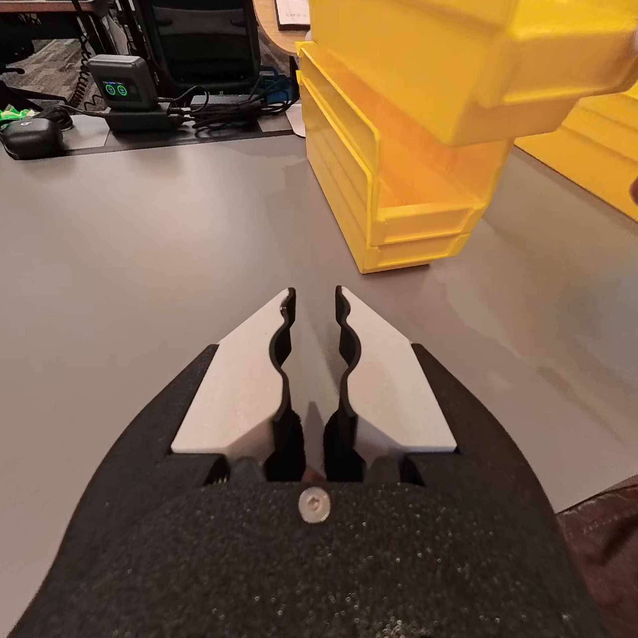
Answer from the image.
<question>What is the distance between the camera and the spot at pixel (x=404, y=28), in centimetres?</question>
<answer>~15 cm</answer>
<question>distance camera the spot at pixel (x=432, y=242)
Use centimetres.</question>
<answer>~23 cm</answer>
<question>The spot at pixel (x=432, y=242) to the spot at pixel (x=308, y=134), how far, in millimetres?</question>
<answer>~246 mm</answer>
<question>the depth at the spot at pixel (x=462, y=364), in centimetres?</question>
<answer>~22 cm</answer>
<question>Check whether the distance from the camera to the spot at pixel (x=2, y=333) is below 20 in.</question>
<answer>yes</answer>
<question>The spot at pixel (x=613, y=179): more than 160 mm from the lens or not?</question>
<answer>yes</answer>
